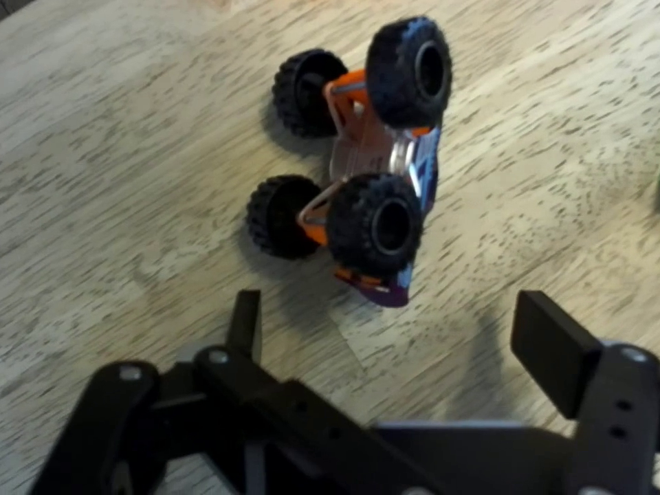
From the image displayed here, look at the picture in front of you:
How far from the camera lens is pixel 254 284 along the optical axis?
6.79 inches

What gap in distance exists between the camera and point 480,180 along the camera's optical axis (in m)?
0.182

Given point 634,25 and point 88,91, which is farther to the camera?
point 634,25

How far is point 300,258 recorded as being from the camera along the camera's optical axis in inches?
6.47

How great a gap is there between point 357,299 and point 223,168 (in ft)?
0.213

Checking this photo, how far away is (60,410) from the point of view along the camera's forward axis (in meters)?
0.165

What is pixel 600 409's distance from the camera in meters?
0.095

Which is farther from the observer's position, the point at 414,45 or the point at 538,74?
the point at 538,74

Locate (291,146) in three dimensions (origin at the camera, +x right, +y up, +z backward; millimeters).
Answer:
(-13, 35, -174)

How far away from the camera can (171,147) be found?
169 mm

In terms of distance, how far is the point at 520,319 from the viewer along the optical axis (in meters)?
0.161

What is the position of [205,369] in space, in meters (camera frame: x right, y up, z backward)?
(-0.028, -0.027, -0.111)

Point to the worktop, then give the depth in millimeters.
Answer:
(58, 227), 164 millimeters

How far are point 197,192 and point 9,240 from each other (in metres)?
0.065

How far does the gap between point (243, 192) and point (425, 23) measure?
78mm

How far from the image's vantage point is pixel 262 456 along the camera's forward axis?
0.097 meters

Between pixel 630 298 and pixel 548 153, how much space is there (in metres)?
0.060

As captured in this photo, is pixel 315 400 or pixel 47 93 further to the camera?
pixel 47 93
